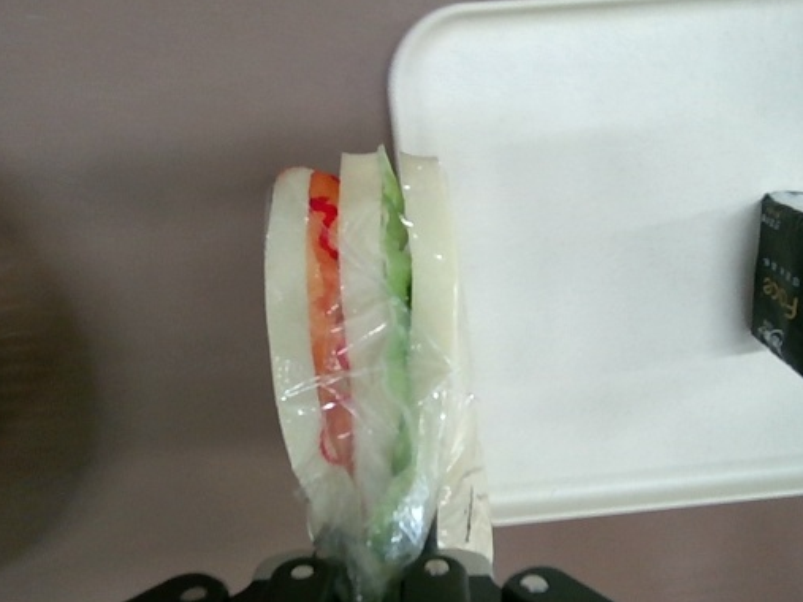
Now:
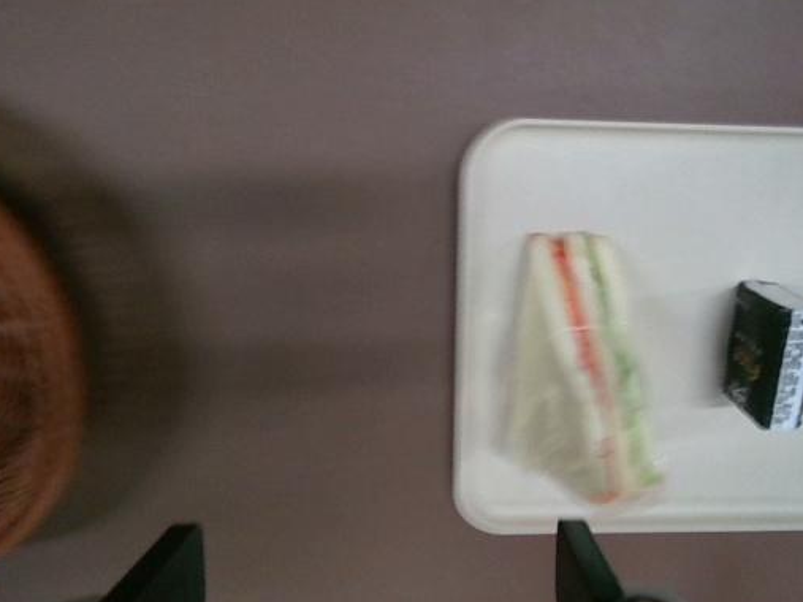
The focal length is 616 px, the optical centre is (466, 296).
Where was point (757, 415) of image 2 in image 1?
[799, 361]
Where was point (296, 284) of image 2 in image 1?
[206, 254]
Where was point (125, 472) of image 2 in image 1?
[46, 497]
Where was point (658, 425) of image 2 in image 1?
[674, 382]
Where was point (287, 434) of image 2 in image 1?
[227, 435]
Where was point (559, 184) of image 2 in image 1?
[520, 90]
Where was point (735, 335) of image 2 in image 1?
[763, 262]
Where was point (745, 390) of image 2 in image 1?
[781, 331]
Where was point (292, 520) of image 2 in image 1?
[251, 531]
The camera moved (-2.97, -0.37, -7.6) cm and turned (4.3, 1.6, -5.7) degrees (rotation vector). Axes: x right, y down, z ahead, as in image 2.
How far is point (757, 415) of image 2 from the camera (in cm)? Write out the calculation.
Match in image 1: (799, 361)
Lens distortion: small
Corrected for the turn = (799, 361) rotated by (-4.3, -1.6, 5.7) degrees = (771, 439)
Parallax in y = 439 - 415 = 24 px
Pixels from centre = 439 - 296 = 143 px
Depth = (focal length × move down - pixels from centre × move ahead) / parallax = (616 × (-0.37) - 143 × (-7.6)) / 24 = (-227.92 - (-1086.8)) / 24 = 858.88 / 24 = 35.8 cm
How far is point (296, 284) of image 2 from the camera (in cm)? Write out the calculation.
Match in image 1: (206, 254)
Lens distortion: small
Corrected for the turn = (206, 254) rotated by (-4.3, -1.6, 5.7) degrees = (190, 273)
Parallax in x = 190 - 296 = -106 px
Pixels from centre = 190 - 466 = -276 px
Depth = (focal length × move right - pixels from centre × move ahead) / parallax = (616 × (-2.97) - (-276) × (-7.6)) / (-106) = (-1829.52 - 2097.6) / (-106) = -3927.12 / (-106) = 37.0 cm
